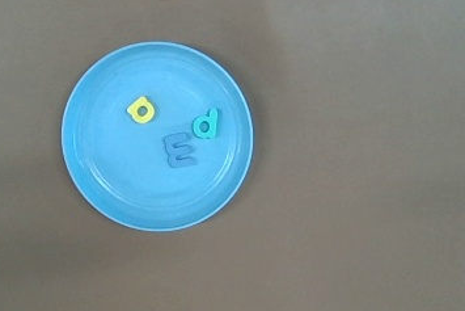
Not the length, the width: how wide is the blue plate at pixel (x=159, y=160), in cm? 19.6 centimeters
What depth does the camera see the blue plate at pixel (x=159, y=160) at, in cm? It's roughly 54.7 centimeters from the lens.
